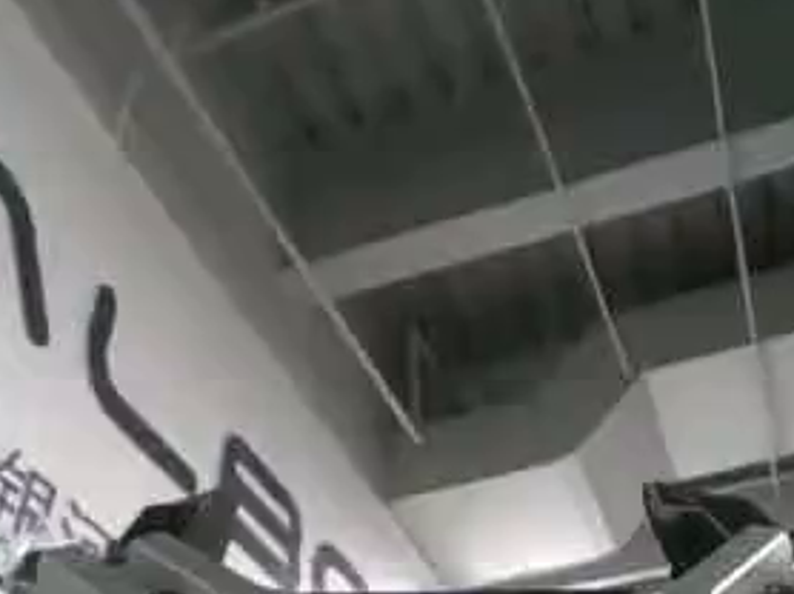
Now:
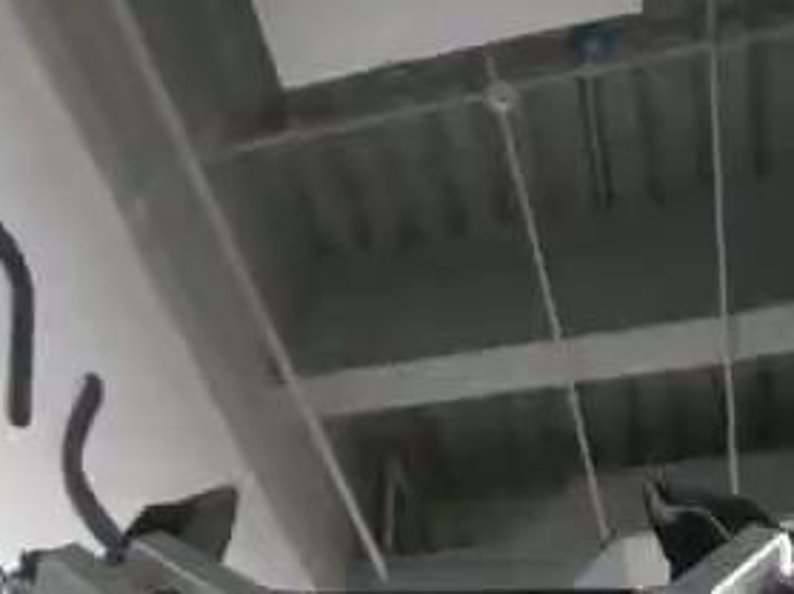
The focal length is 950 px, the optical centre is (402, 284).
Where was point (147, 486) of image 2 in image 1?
[176, 386]
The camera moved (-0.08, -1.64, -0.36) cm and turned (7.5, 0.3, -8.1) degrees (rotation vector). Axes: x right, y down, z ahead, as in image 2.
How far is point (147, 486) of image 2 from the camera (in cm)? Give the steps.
Same point in image 1: (176, 386)
Lens distortion: small
With the camera's turn undone = (176, 386) rotated by (-7.5, -0.3, 8.1) degrees = (145, 480)
Parallax in y = 480 - 486 = -6 px, too small to triangulate
Depth ≈ 205.2 cm
